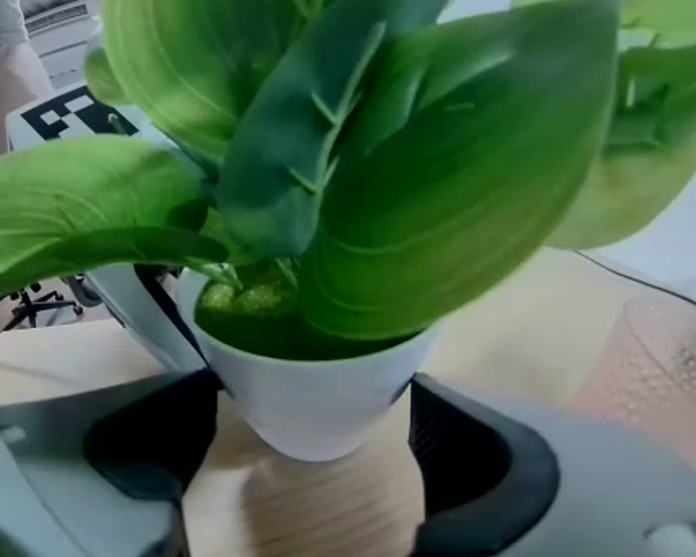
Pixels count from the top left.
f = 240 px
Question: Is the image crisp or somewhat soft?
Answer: Somewhat soft and blurry.

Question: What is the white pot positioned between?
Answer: The two black-tipped gripper jaws.

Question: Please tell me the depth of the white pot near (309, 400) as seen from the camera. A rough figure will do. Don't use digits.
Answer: six centimetres

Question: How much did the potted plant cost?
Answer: The photo can't show what the plant cost, so I can't tell.

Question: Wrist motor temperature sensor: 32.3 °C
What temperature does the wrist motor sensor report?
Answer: The wrist motor sensor reports 32.3 °C.

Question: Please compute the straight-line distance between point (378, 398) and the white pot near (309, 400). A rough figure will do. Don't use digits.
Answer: two centimetres

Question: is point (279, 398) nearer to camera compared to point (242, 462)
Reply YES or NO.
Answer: YES

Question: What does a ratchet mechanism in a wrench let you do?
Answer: It lets you keep turning a fastener in one direction without lifting the wrench off to reset it.

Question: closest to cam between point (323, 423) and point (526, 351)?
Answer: point (323, 423)

